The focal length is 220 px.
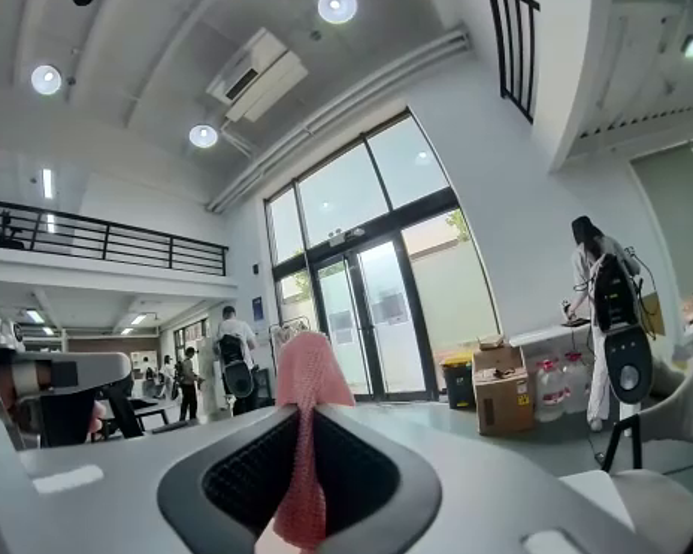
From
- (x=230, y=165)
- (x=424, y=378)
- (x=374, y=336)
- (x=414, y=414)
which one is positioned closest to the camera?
(x=414, y=414)

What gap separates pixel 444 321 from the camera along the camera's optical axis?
2771 mm

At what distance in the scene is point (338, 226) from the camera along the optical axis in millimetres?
3755

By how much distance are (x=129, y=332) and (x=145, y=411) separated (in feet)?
21.028

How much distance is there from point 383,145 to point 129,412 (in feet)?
13.920

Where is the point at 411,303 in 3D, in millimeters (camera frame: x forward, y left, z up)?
(2997, -866, -348)

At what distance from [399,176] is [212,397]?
5.234 meters

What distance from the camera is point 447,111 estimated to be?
2.760 meters

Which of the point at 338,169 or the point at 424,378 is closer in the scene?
the point at 424,378

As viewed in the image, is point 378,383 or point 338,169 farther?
point 338,169

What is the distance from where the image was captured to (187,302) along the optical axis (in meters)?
4.454

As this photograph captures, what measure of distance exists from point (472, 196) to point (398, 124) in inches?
72.60

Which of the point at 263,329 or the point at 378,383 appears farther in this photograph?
the point at 263,329

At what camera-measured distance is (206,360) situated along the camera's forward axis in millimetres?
3988

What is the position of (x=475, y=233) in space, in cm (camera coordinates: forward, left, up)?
(251.1, -149.6, 50.9)

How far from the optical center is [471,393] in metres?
2.201

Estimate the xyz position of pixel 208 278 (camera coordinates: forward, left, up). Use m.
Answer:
(3.963, 2.714, 0.005)

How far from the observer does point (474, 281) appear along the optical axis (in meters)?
2.667

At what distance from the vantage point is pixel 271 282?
4214mm

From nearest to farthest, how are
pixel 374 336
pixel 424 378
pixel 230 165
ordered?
pixel 424 378 → pixel 374 336 → pixel 230 165

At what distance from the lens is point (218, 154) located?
4.391 meters

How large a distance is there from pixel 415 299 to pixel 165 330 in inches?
275.20

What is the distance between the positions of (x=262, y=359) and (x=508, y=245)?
4.129m
